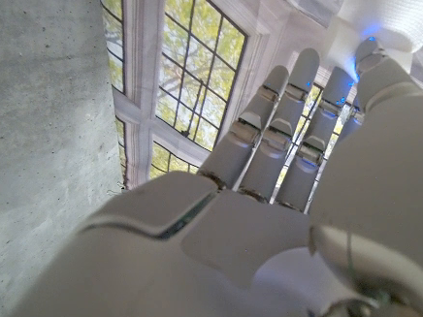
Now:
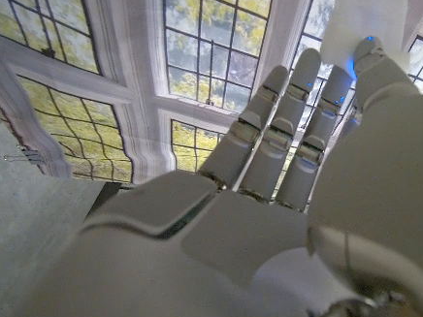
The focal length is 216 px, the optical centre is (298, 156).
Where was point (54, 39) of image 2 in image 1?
[193, 126]
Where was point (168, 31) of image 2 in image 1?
hidden
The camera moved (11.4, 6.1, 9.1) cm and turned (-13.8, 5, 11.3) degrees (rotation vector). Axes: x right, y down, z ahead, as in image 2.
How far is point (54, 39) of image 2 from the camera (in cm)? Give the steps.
In image 1: (193, 126)
Lens distortion: small, but non-square pixels can throw off triangulation
Depth by eye ≈ 37.9 cm
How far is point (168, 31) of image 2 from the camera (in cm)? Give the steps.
In image 1: hidden, so can't triangulate
Depth by eye ≈ 37.9 cm
